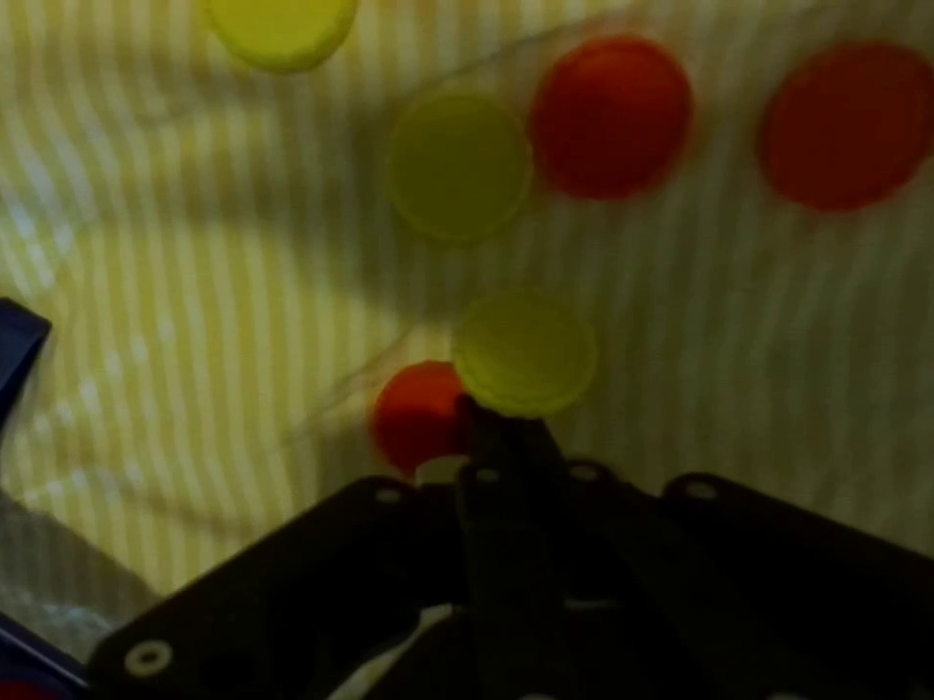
To reach the orange circle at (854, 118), the red disc at (417, 402) would have to move horizontally in the image, toward the right.
The vertical direction in the picture that takes the red disc at (417, 402) to the orange circle is up.
Relative to the yellow disc at (460, 152), the orange circle is on the right in the image.
